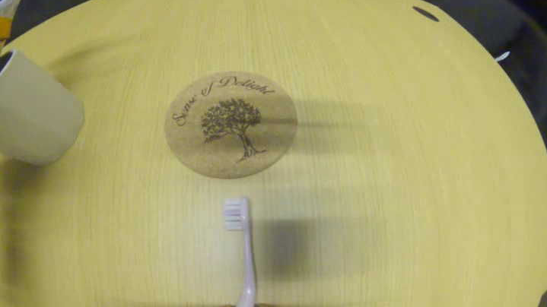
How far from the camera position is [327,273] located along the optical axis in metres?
0.139

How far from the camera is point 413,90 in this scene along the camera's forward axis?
0.215 m

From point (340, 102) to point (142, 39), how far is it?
217 mm

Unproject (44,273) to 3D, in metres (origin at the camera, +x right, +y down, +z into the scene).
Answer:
(-0.199, 0.105, 0.114)

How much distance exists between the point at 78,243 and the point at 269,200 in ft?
0.507

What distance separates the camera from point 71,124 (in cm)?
15.5

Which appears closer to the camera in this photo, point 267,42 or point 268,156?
point 268,156

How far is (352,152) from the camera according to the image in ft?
0.580

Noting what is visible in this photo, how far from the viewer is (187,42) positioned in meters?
0.213

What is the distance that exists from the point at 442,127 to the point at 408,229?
126 mm

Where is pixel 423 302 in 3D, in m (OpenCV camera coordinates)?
(0.127, 0.122, 0.133)

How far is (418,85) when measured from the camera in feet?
0.721

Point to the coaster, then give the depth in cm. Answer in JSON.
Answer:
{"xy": [230, 124], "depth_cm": 17.7}

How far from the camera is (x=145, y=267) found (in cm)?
13.1

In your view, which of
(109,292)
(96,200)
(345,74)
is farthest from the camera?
(345,74)

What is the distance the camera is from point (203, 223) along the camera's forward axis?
5.80 inches

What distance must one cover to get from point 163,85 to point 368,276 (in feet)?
0.769

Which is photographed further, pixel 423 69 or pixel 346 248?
pixel 423 69
